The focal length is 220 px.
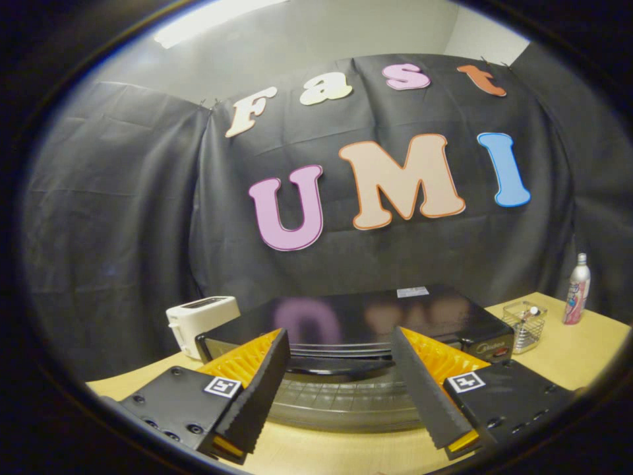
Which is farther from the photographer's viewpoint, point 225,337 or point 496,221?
point 496,221

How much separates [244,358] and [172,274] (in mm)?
853

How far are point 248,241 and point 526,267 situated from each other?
1.013 m

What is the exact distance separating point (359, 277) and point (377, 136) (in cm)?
54.1

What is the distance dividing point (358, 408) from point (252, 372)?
0.250 m

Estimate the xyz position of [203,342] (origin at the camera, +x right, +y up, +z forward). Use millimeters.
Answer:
(-135, -133, 196)

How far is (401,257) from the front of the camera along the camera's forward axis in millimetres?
607

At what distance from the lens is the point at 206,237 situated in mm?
822

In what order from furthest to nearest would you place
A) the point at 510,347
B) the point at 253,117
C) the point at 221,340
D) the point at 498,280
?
the point at 253,117 → the point at 498,280 → the point at 221,340 → the point at 510,347

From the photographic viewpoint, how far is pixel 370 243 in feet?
2.091

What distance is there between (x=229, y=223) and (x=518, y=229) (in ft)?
3.488

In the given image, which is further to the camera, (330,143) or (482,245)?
(330,143)

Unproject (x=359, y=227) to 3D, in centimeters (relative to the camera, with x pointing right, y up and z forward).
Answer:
(13.0, 3.6, 64.7)

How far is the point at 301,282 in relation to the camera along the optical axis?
71.3 cm

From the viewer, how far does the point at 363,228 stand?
0.642m

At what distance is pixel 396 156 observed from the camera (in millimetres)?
611

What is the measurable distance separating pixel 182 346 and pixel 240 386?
0.560m

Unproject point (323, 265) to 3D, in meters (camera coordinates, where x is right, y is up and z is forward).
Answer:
(0.021, -0.103, 0.687)

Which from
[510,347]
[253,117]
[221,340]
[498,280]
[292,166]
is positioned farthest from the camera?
[253,117]

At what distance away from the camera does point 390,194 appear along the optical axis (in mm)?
616

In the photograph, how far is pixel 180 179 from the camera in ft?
2.671

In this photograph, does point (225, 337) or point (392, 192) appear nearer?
point (225, 337)

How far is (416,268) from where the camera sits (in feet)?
1.946
